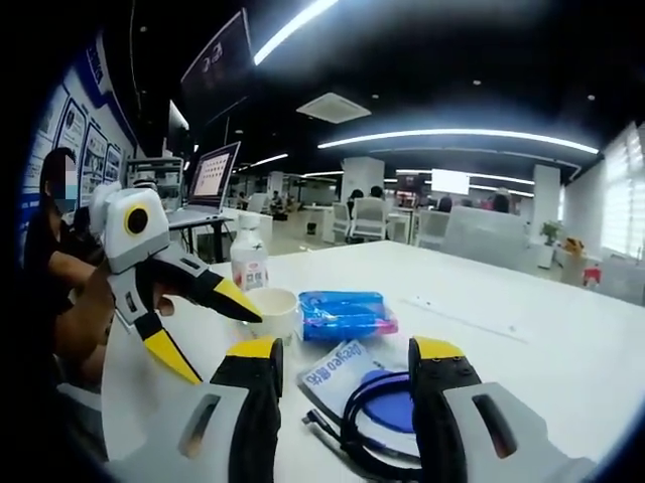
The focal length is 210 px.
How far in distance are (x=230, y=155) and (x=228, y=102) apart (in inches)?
7.85

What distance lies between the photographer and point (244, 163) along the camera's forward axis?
4.848 m

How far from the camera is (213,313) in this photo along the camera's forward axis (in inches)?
12.53

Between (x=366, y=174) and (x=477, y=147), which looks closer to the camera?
(x=477, y=147)

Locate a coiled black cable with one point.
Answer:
(378, 428)

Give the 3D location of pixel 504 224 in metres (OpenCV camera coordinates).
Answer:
(0.821, -0.102, 0.863)

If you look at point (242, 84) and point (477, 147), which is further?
point (477, 147)

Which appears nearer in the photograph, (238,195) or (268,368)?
(268,368)

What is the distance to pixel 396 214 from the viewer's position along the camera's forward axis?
3.467m

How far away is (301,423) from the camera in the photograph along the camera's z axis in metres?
0.151

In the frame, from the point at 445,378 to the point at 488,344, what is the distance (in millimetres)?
310

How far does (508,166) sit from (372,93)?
11.899ft

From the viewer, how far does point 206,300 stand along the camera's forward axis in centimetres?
15.6

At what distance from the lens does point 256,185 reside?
5046 mm

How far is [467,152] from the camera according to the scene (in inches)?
158.34

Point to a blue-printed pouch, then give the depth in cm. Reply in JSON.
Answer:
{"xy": [343, 370], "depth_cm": 21.7}

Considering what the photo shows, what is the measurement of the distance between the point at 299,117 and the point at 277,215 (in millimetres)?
2517

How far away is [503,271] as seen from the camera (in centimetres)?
69.0

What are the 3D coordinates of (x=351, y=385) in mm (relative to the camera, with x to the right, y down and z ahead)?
(9, 156, 199)

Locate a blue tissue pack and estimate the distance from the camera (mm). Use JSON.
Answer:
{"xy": [345, 314], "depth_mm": 287}
